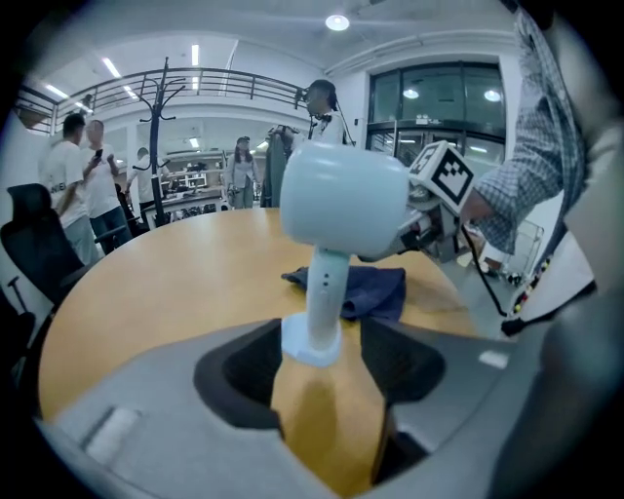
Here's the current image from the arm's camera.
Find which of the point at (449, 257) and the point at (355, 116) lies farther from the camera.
the point at (355, 116)

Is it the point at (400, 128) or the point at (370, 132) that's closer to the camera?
the point at (400, 128)

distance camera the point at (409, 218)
~0.6 ft

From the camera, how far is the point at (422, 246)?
~0.6 ft

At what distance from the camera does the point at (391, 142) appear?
~8.6 ft

